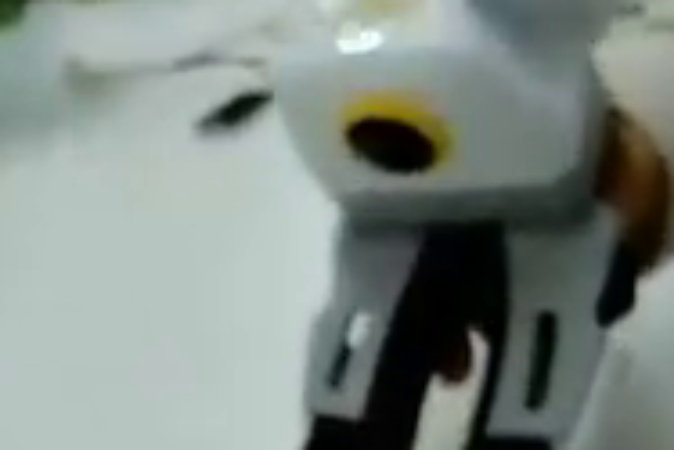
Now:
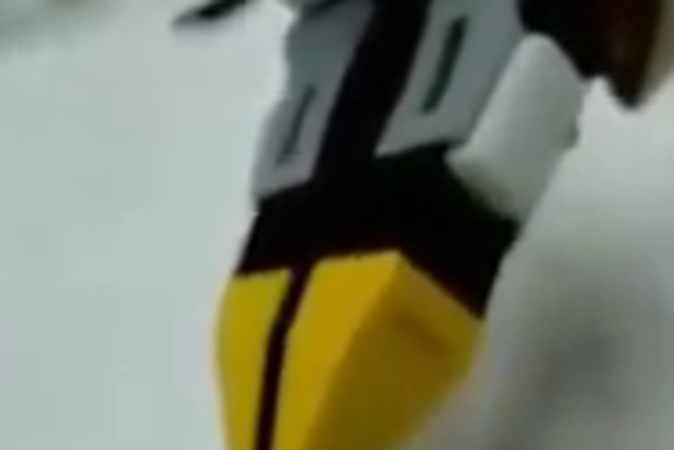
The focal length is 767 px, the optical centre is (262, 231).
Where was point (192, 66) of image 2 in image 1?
[216, 176]
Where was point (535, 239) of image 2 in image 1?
hidden
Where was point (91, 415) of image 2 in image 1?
out of view
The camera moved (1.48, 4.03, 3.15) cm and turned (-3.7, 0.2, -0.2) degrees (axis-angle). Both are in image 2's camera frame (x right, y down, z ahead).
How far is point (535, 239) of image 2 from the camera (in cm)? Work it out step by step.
Match in image 1: hidden, so can't triangulate
Depth by eye ≈ 25.8 cm
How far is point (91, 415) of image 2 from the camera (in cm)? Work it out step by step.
Match in image 1: out of view, so can't triangulate
Depth by eye ≈ 20.0 cm
